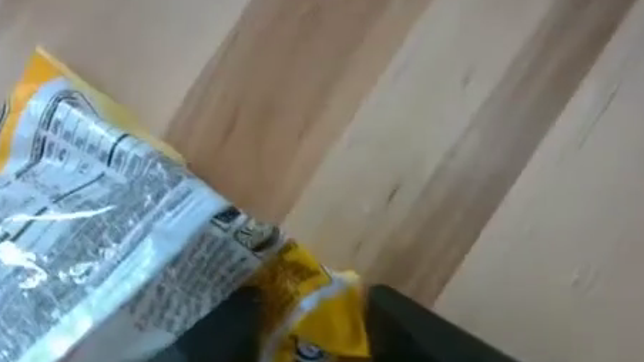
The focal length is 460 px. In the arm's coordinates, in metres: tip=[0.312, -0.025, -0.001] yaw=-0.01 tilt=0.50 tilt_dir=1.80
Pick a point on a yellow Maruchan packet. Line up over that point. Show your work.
Yellow Maruchan packet: at (314, 332)
Spot straight below the gripper: (320, 308)
Error right in the picture ≈ -0.001 m
Error up in the picture ≈ -0.005 m
Picture right, in the arm's axes = (cos(yaw), sin(yaw)) = (cos(-0.01), sin(-0.01)) = (1.000, -0.010)
Picture up, in the arm's axes = (-sin(yaw), cos(yaw)) = (0.010, 1.000)
Move = error right × picture right + error up × picture up = -0.001 × (1.000, -0.010) + (-0.005) × (0.010, 1.000) = (-0.001, -0.005) m
Target = tip + move = (0.312, -0.025) + (-0.001, -0.005) = (0.311, -0.030) m
Distance to move = √((-0.001)² + (-0.005)²) = 0.005 m
Lined up already (within 0.02 m)? 0.005 < 0.02, so yes
